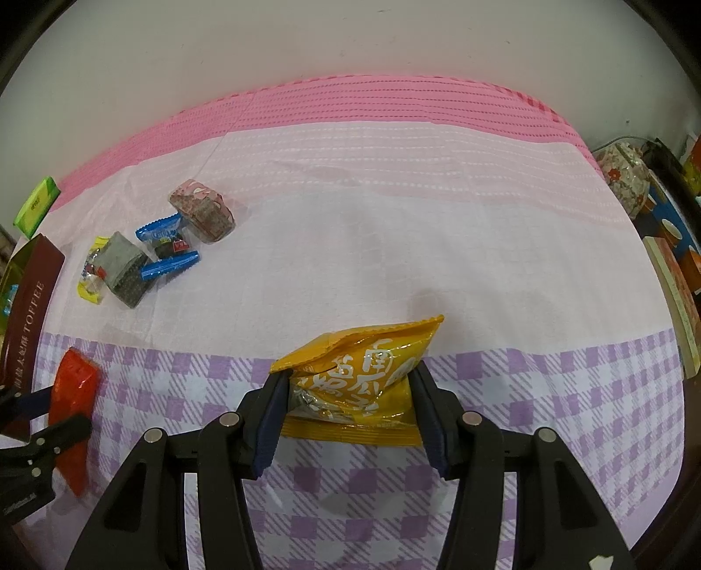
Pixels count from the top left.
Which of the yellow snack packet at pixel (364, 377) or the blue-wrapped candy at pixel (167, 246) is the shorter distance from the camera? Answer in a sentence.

The closer one is the yellow snack packet.

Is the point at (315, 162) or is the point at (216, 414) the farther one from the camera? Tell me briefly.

Farther: the point at (315, 162)

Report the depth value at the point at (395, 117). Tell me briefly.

Around 236 mm.

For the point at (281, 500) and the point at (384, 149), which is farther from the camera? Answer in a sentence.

I'd go with the point at (384, 149).

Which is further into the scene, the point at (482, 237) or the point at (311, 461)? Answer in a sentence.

The point at (482, 237) is the farther one.

